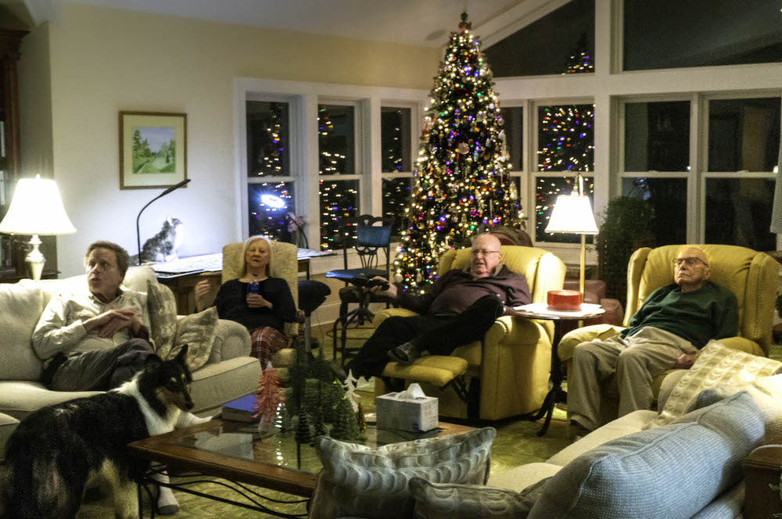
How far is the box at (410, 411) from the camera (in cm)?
443.8
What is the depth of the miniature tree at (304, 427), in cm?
421.1
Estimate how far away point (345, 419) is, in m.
4.215
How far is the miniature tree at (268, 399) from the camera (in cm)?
423.1
